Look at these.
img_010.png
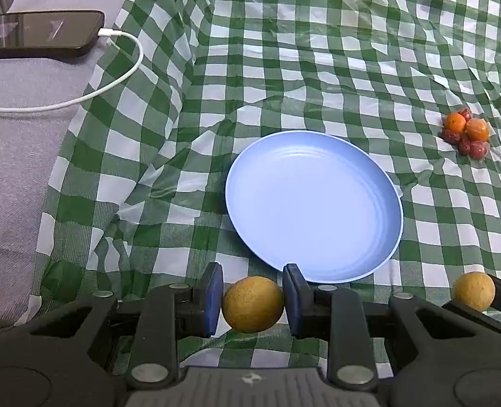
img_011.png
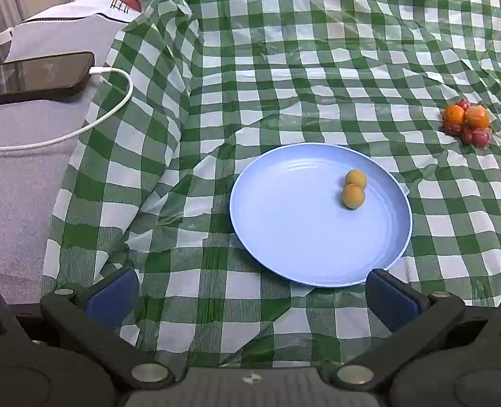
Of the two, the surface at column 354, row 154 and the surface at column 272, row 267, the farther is the surface at column 354, row 154.
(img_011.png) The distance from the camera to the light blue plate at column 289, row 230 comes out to 0.37 metres.
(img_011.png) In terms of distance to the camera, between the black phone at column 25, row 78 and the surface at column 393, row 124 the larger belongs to the surface at column 393, row 124.
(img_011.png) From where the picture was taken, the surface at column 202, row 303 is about 0.31 metres away.
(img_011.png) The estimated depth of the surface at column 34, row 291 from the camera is 0.19 metres.
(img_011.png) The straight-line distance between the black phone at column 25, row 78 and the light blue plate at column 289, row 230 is 0.32 metres.
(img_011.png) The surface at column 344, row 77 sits 0.57 metres from the camera.
